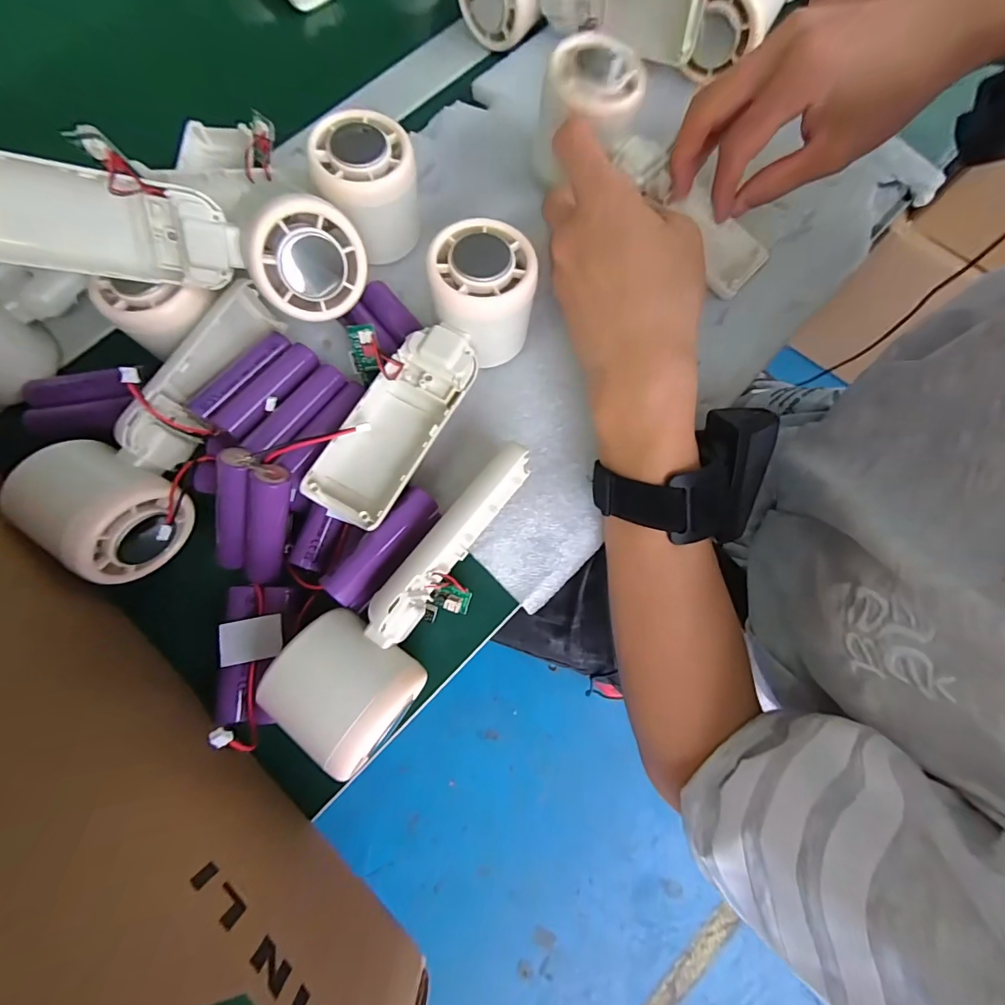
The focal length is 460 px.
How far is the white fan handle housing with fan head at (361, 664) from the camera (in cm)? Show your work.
Edges: (529, 452), (284, 731)
True size: about 18.1 cm
Size in pixels = sqrt((529 - 284)^2 + (731 - 452)^2) = 371 px
Depth = focal length * true size / size in pixels = 460 * 18.1 / 371 = 22.4 cm
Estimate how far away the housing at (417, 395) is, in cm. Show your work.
Edges: (513, 228), (350, 525)
True size: about 17.7 cm
Size in pixels = sqrt((513 - 350)^2 + (525 - 228)^2) = 339 px
Depth = focal length * true size / size in pixels = 460 * 17.7 / 339 = 24.0 cm
